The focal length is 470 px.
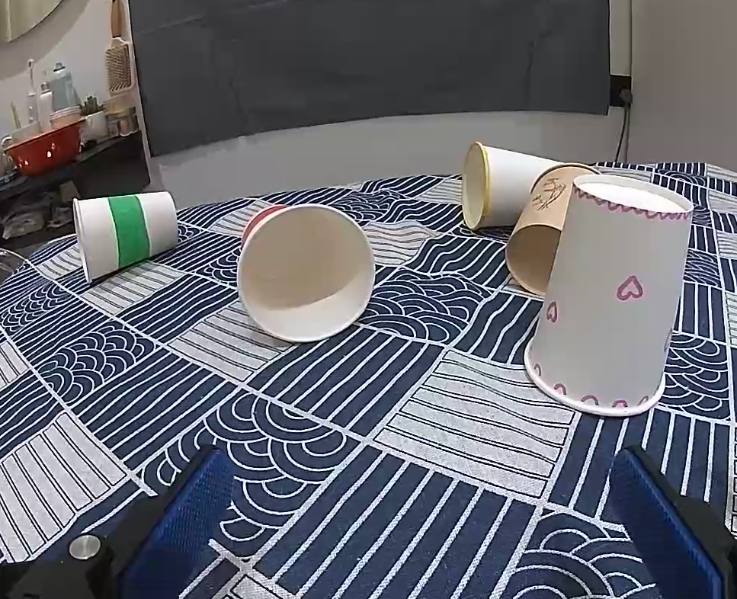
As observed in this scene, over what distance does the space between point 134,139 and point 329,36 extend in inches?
19.59

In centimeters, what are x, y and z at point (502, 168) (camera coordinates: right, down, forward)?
(10.1, -10.1, 34.0)

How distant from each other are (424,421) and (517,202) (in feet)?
0.71

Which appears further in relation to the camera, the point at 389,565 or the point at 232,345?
the point at 232,345

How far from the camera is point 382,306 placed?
0.936 feet

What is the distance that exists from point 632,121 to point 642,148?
0.09 meters

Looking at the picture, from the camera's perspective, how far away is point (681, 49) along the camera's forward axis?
0.80 m

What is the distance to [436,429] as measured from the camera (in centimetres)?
19.0

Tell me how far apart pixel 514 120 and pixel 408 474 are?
1079 mm

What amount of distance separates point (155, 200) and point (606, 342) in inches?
14.50

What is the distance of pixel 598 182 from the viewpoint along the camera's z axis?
0.18m

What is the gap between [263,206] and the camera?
481 mm

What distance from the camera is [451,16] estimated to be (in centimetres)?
92.5

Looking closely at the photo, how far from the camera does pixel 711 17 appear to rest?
67.0 centimetres

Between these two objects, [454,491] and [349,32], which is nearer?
[454,491]

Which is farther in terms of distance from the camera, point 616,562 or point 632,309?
point 632,309

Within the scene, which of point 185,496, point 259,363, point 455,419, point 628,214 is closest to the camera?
point 185,496

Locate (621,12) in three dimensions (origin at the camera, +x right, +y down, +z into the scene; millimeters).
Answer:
(640, -773, 937)

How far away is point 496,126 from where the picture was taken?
3.485ft

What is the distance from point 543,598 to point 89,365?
272 millimetres

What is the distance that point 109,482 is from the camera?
6.82 inches

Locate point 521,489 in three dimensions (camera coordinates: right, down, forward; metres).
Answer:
(0.056, 0.070, 0.157)

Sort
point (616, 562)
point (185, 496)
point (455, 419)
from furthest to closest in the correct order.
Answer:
point (455, 419) > point (616, 562) > point (185, 496)
